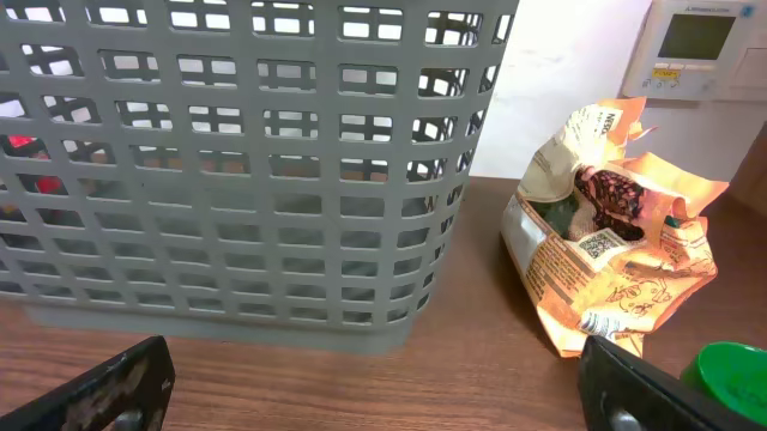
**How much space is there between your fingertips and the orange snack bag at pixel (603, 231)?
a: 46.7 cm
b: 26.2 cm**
b: 26.2 cm

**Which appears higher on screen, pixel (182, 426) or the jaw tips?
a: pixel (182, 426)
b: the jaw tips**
b: the jaw tips

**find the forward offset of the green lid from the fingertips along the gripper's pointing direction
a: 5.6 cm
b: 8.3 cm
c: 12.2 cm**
b: 8.3 cm

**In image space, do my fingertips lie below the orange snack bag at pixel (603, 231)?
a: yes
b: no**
a: yes

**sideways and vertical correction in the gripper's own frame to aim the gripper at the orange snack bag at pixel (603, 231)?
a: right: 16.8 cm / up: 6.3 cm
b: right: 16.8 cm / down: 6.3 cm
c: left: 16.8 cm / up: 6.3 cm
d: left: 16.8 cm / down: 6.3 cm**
b: right: 16.8 cm / down: 6.3 cm

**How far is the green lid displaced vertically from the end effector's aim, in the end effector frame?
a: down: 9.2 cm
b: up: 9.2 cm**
a: down: 9.2 cm

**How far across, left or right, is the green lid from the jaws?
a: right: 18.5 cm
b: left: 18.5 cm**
a: right: 18.5 cm

